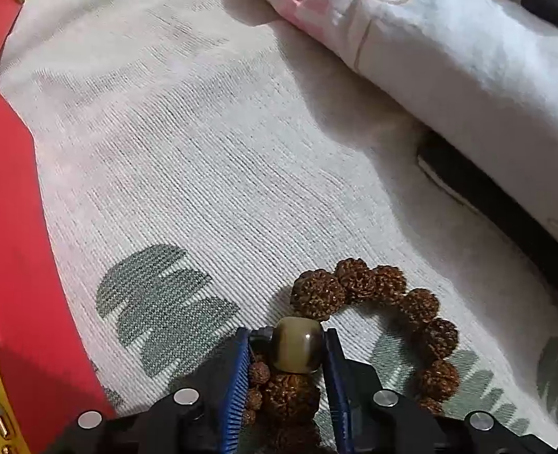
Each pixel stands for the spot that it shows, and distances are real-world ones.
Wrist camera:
Q: distance between point (406, 141) and point (47, 212)? A rough figure will do.
About 19 cm
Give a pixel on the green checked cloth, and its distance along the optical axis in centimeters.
Not in frame
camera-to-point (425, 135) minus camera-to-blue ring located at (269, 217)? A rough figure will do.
Can't see any blue ring
Can you tell if point (361, 124) is more than 11 cm away from the camera? (yes/no)
Yes
Depth to the leaf-patterned cloth located at (175, 168), please. A rough figure will do.
About 14 cm
